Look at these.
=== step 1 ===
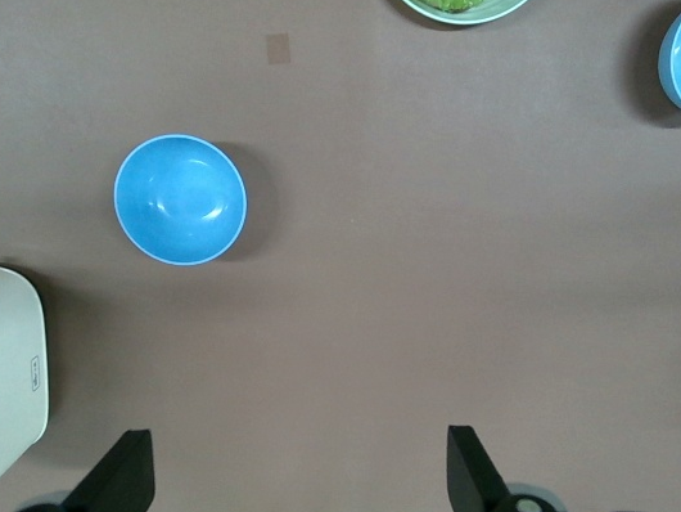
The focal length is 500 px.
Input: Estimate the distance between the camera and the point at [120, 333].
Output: 59.5cm
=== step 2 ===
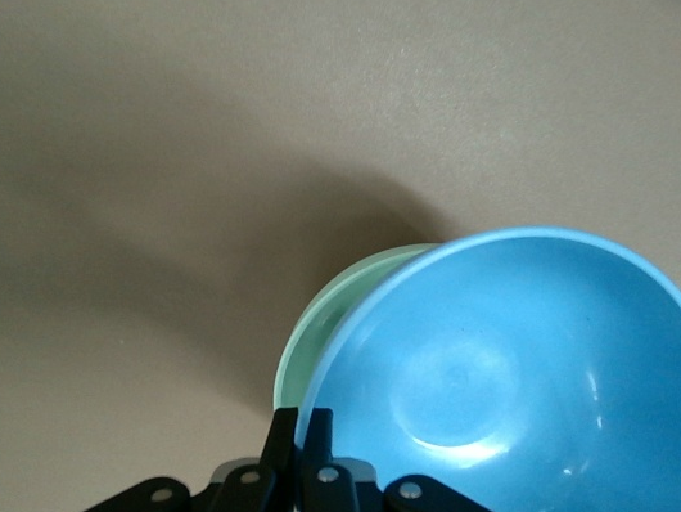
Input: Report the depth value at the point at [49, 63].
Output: 20.7cm
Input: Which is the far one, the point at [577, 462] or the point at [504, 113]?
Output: the point at [504, 113]
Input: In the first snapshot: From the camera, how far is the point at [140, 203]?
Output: 52.8cm
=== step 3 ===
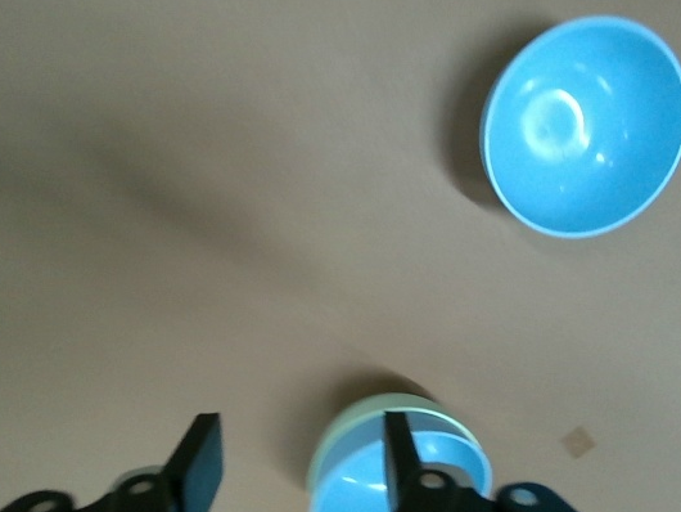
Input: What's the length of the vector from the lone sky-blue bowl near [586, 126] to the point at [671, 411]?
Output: 28.2cm
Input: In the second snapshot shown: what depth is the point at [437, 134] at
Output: 23.5cm
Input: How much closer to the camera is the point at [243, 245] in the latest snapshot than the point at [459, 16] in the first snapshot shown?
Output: 13.4cm
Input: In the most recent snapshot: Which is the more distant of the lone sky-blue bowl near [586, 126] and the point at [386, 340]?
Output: the point at [386, 340]
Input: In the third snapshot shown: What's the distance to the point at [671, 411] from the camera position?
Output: 45.1cm
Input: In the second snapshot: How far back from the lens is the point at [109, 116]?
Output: 21.6cm
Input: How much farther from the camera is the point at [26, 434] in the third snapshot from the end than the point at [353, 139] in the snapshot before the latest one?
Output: 33.2cm
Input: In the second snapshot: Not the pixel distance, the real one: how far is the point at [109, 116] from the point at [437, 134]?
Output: 14.9cm
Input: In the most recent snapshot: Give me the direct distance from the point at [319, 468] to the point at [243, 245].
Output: 17.3cm
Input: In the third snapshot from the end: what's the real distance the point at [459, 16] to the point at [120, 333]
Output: 52.2cm
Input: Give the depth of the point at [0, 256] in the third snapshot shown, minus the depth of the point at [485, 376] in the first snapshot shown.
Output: -26.9cm
